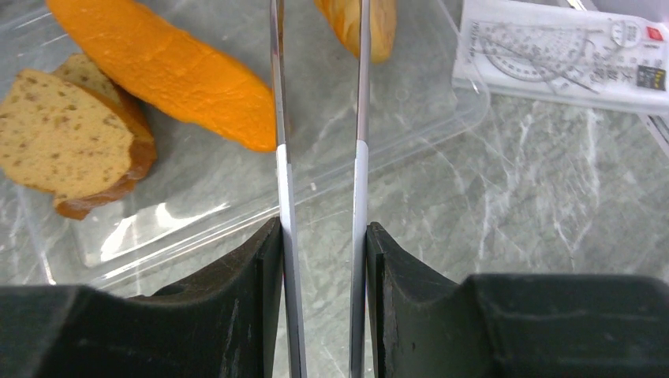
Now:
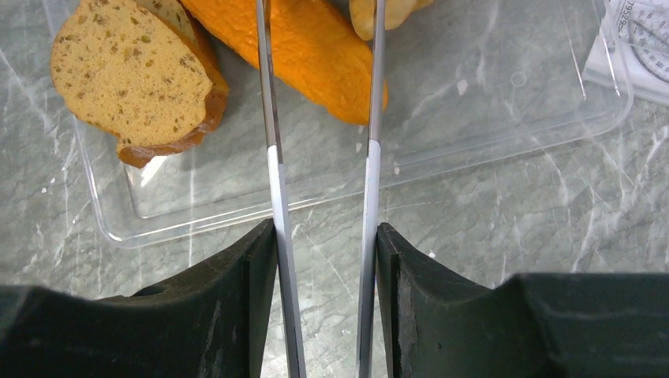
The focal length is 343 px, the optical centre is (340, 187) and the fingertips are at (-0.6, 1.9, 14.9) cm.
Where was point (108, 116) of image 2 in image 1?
[44, 177]
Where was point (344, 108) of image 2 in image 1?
[255, 140]
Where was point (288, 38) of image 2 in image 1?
[197, 89]
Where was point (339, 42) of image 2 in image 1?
[241, 86]
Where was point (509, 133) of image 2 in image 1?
[403, 139]
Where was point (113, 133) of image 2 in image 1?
[49, 191]
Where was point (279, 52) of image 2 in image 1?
[190, 102]
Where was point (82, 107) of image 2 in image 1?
[19, 173]
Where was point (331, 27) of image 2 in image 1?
[233, 75]
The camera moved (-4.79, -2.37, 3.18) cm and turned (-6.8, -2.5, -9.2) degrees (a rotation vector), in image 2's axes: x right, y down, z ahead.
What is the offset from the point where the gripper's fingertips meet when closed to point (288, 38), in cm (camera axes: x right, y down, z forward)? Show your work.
In image 1: (197, 89)
Lens distortion: small
With the camera's turn undone = (197, 89) rotated by (6.8, 2.5, 9.2) degrees = (229, 24)
Shift in x = 229 - 288 = -59 px
Pixels from centre = 229 - 340 = -111 px
Depth = (focal length * move right - pixels from centre * move ahead) / shift = (343 * (-4.79) - (-111) * 3.18) / (-59) = (-1642.97 - (-352.98)) / (-59) = -1289.99 / (-59) = 21.9 cm
Right of the camera = (x - centre x) * depth / focal length = (288 - 340) * 21.9 / 343 = -3.3 cm
Down from the camera = (y - centre y) * depth / focal length = (38 - 187) * 21.9 / 343 = -9.5 cm
From the fingertips = (right, down, depth) - fingertips = (-3.3, -9.5, 21.9) - (-0.6, 1.9, 14.9) = (-2.7, -11.4, 7.0) cm
Between the fingers? no
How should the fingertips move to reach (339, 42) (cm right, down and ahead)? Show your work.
In image 1: (241, 86)
Lens distortion: small
With the camera's turn undone = (241, 86) rotated by (6.8, 2.5, 9.2) degrees = (274, 27)
Shift in x = 274 - 339 = -65 px
Pixels from centre = 274 - 340 = -66 px
Depth = (focal length * move right - pixels from centre * move ahead) / shift = (343 * (-4.79) - (-66) * 3.18) / (-65) = (-1642.97 - (-209.88)) / (-65) = -1433.09 / (-65) = 22.0 cm
Right of the camera = (x - centre x) * depth / focal length = (339 - 340) * 22.0 / 343 = -0.1 cm
Down from the camera = (y - centre y) * depth / focal length = (42 - 187) * 22.0 / 343 = -9.3 cm
From the fingertips = (right, down, depth) - fingertips = (-0.1, -9.3, 22.0) - (-0.6, 1.9, 14.9) = (0.5, -11.2, 7.1) cm
Between the fingers? no
